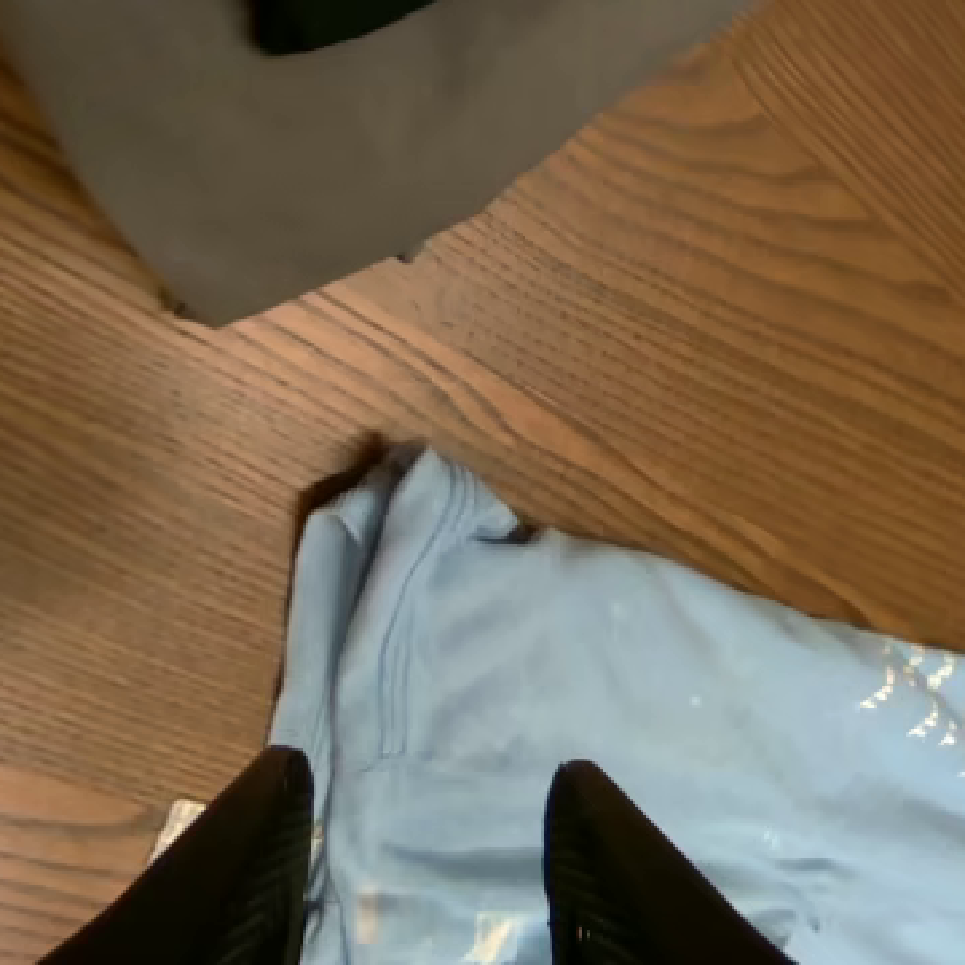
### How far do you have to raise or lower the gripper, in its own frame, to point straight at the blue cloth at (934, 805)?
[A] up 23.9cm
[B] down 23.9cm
[B]

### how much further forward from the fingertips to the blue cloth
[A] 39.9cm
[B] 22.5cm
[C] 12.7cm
[B]

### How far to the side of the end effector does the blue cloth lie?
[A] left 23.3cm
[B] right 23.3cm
[B]

